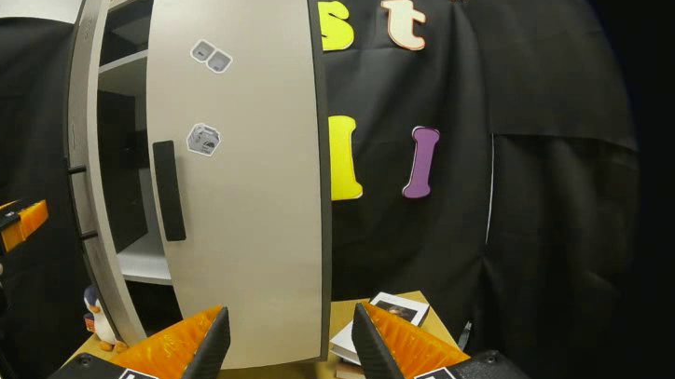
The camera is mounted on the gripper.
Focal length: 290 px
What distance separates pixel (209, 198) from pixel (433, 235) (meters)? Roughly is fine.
~0.98 meters.
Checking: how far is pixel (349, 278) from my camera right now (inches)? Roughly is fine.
~43 inches.
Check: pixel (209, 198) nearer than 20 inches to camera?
Yes.
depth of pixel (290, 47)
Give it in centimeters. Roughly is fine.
~33 centimeters.
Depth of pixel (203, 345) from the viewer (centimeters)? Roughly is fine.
~9 centimeters.
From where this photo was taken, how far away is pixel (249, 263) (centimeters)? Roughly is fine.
~35 centimeters.
